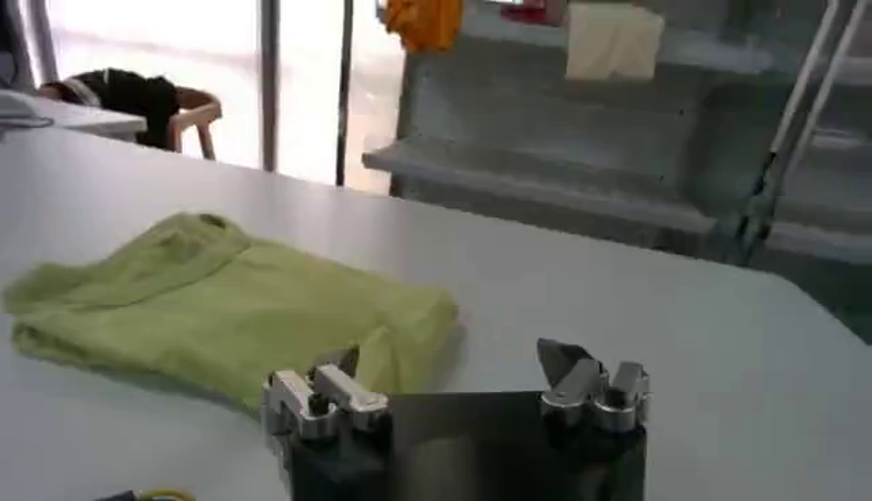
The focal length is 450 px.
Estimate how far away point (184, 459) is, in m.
0.216
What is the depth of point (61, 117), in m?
0.875
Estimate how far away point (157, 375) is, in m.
0.267
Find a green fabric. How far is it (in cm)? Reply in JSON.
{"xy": [210, 306], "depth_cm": 32.9}
